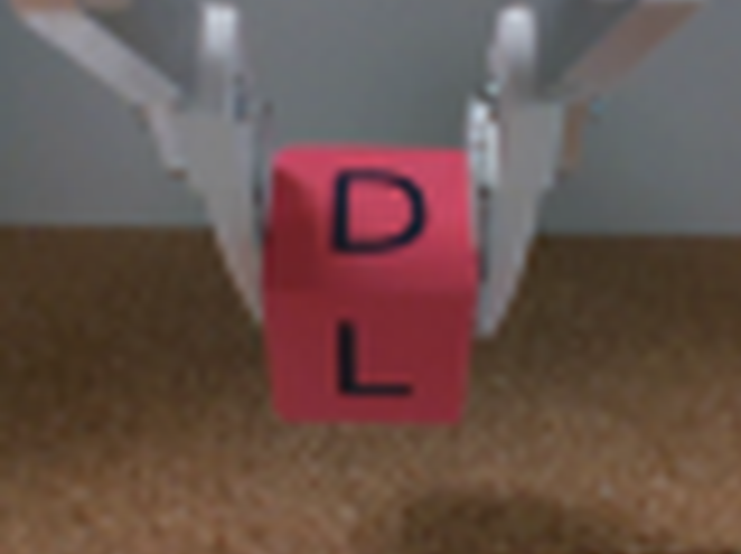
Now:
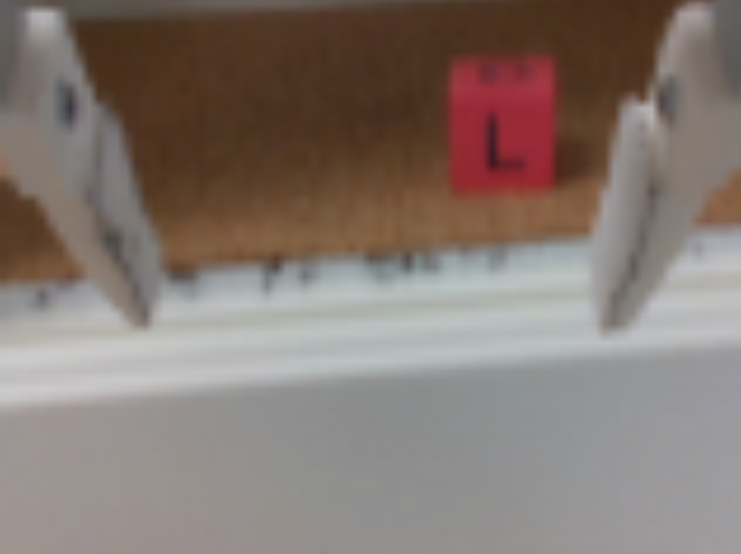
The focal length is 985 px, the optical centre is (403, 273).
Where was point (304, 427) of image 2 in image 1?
out of view
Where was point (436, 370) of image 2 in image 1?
out of view
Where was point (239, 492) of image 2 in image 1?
out of view
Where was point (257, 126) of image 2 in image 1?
[51, 364]
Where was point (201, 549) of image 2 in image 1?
out of view
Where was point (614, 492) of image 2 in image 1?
out of view
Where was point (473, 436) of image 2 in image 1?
out of view
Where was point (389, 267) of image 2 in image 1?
out of view
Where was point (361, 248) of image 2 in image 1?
out of view
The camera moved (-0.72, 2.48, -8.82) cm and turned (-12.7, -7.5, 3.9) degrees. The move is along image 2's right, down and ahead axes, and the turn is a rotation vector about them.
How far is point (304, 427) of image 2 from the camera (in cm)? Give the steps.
Match in image 1: out of view, so can't triangulate
Depth ~ 27.6 cm
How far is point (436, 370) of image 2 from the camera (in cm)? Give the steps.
Match in image 1: out of view, so can't triangulate
Depth ~ 27.7 cm
